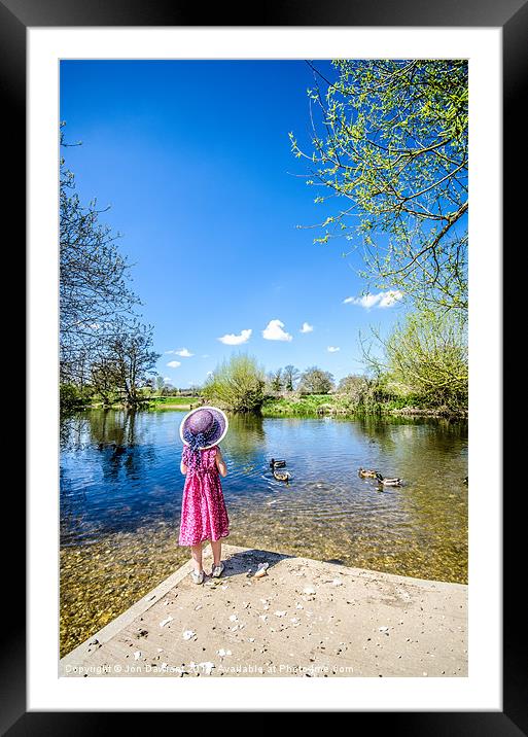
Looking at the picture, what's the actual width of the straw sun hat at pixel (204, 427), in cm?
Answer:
31.0
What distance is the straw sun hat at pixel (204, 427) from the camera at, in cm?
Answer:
248.8
